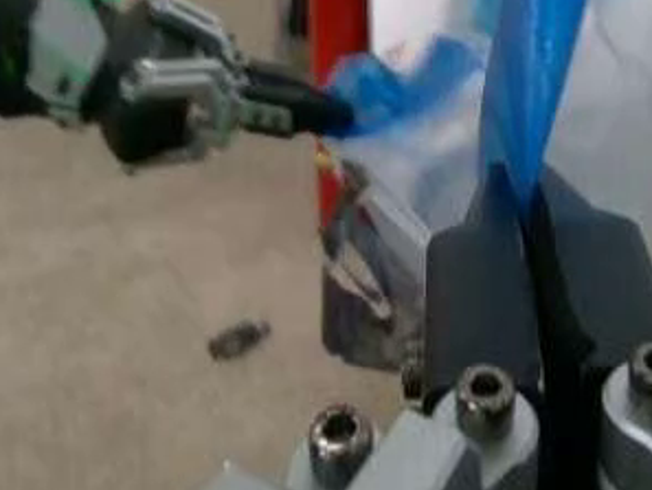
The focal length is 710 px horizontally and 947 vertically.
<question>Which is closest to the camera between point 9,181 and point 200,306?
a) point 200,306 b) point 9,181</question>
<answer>a</answer>
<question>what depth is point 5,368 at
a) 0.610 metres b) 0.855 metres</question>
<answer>b</answer>
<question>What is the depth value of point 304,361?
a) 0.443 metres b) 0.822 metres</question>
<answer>b</answer>
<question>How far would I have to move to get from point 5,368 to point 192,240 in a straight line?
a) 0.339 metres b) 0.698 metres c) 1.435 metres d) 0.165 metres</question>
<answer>a</answer>
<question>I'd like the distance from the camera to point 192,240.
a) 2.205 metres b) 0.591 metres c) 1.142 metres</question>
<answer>c</answer>
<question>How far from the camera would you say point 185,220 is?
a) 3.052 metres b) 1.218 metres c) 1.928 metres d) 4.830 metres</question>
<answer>b</answer>
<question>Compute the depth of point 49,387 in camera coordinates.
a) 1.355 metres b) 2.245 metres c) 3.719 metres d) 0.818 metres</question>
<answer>d</answer>
